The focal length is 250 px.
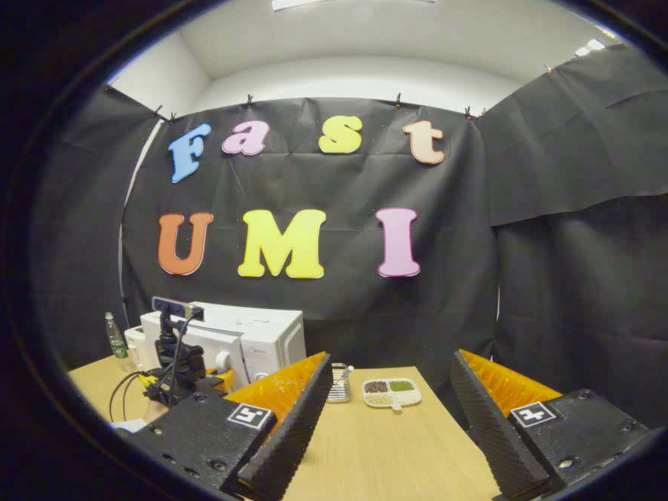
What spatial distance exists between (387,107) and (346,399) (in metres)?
1.447

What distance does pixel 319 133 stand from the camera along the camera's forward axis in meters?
1.044

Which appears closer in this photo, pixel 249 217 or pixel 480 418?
pixel 480 418

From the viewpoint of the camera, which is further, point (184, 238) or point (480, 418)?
point (184, 238)

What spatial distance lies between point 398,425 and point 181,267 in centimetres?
106.1

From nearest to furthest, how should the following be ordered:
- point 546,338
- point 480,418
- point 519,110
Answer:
point 480,418 → point 546,338 → point 519,110

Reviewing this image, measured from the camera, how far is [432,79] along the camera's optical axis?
127.2 centimetres

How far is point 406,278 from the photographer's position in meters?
0.902

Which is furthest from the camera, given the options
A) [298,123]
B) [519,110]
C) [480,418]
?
[298,123]

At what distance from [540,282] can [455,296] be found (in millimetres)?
357

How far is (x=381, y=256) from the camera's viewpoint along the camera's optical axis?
91.9 cm

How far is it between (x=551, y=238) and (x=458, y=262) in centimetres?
40.3

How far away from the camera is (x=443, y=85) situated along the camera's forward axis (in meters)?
1.260

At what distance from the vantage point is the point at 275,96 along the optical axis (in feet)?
3.740

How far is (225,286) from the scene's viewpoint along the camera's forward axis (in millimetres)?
939

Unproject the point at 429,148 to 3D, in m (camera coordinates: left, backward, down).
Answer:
(-0.427, -0.977, -0.558)

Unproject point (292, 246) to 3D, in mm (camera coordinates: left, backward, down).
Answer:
(171, -963, -19)

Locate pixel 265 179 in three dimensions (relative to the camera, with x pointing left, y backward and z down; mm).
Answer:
(323, -1020, -358)

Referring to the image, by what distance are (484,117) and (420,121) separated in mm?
369

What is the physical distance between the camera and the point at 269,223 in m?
0.987

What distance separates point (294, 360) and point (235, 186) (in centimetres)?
86.8

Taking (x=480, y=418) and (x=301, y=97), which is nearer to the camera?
(x=480, y=418)

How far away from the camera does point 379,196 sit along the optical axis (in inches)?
37.97
